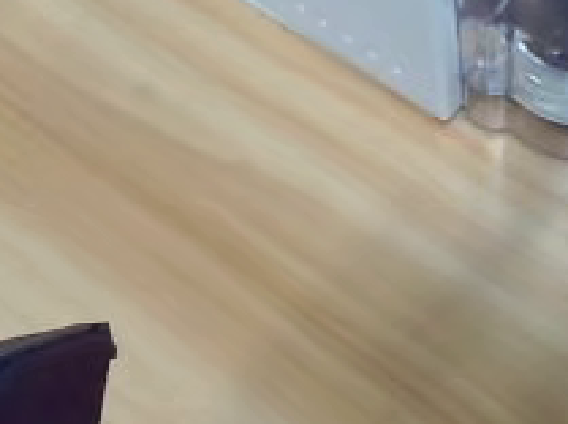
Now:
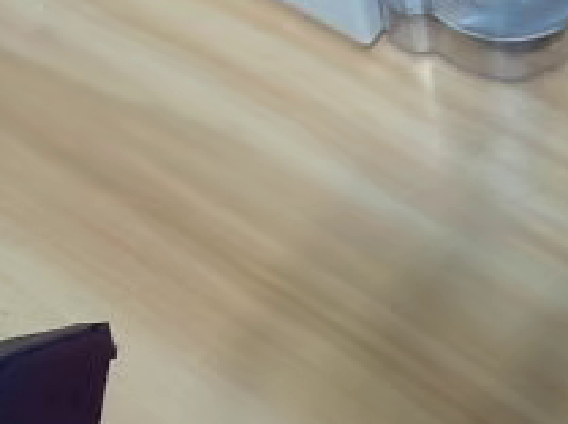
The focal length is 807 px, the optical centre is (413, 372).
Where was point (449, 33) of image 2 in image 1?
[525, 115]
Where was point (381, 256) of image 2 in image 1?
[445, 316]
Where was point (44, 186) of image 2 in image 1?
[130, 228]
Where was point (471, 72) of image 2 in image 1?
[540, 150]
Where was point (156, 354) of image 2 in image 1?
[223, 394]
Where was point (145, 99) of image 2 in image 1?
[232, 155]
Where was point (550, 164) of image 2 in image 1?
out of view
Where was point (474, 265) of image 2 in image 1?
[533, 330]
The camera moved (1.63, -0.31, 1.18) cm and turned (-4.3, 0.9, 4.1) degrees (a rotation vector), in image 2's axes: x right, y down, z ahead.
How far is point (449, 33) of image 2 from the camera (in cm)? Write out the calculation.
In image 1: (525, 115)
Lens distortion: small
Corrected for the turn = (525, 115) rotated by (4.3, -0.9, -4.1) degrees = (494, 40)
Parallax in x = 494 − 449 = 45 px
Pixels from centre = 494 − 413 = 81 px
Depth = (focal length × move right − pixels from centre × move ahead) / parallax = (807 × 1.63 − 81 × 1.18) / 45 = (1315.41 − 95.58) / 45 = 1219.83 / 45 = 27.1 cm
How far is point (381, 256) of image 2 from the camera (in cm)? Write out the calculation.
In image 1: (445, 316)
Lens distortion: small
Corrected for the turn = (445, 316) rotated by (4.3, -0.9, -4.1) degrees = (426, 253)
Parallax in x = 426 − 381 = 45 px
Pixels from centre = 426 − 413 = 13 px
Depth = (focal length × move right − pixels from centre × move ahead) / parallax = (807 × 1.63 − 13 × 1.18) / 45 = (1315.41 − 15.34) / 45 = 1300.07 / 45 = 28.9 cm
